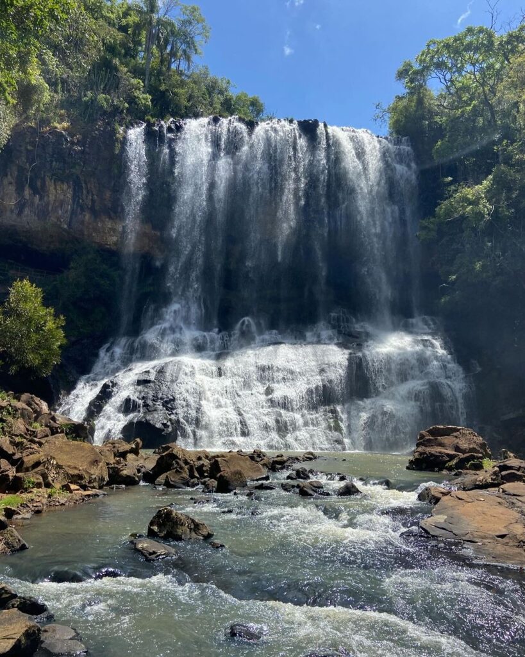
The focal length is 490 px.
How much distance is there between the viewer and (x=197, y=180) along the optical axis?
38.8 meters

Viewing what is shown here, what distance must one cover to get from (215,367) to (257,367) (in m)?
2.49

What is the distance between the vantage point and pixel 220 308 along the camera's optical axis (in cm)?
3819

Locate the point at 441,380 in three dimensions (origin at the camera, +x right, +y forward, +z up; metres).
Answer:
(10.26, 28.38, -2.96)

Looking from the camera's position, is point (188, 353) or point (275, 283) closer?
point (188, 353)

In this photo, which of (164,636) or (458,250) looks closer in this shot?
(164,636)

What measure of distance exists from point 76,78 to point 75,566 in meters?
40.5

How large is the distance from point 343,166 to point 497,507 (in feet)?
111

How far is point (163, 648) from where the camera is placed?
5051 mm

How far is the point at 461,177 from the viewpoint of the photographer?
126 ft

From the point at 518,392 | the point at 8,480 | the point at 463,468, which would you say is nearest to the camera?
the point at 8,480

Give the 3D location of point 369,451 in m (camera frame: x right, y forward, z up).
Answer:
(5.52, 25.52, -6.33)

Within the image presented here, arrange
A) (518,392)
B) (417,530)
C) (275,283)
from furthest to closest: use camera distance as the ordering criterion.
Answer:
(275,283) → (518,392) → (417,530)

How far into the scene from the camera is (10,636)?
4.50 m

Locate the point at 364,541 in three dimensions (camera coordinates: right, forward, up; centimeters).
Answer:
(176, 852, -367)

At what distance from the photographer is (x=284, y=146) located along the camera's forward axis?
128ft

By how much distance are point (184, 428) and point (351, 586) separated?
19.2m

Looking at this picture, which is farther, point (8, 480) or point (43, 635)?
point (8, 480)

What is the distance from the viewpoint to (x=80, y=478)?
12.8 metres

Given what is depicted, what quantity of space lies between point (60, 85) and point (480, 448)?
38.7 meters

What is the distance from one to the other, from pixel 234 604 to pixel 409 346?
87.7 feet

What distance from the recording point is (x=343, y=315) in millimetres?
37875

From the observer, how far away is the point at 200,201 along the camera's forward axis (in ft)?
127
